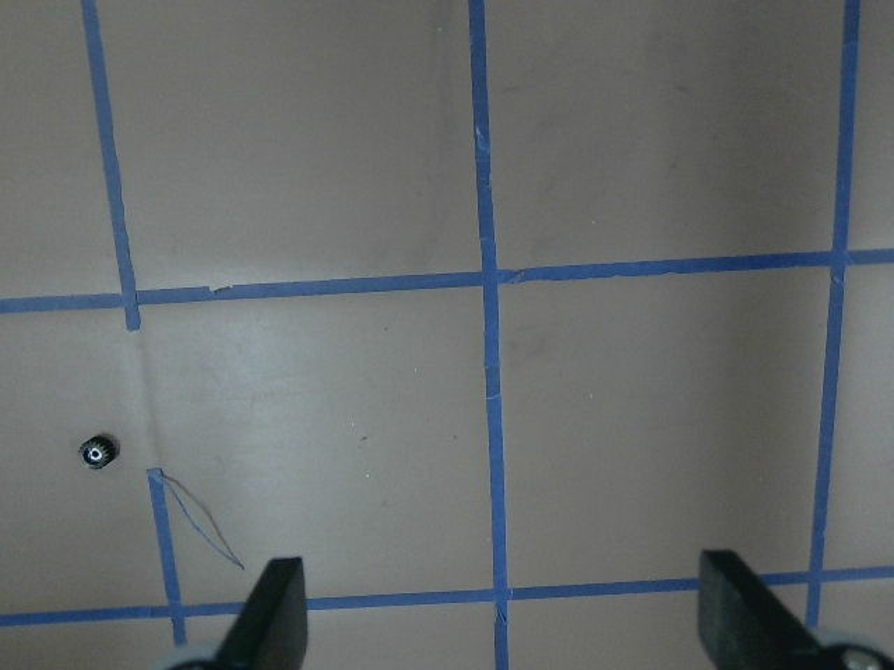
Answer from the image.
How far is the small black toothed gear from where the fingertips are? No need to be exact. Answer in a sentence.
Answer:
The small black toothed gear lies roughly 40 cm from the fingertips.
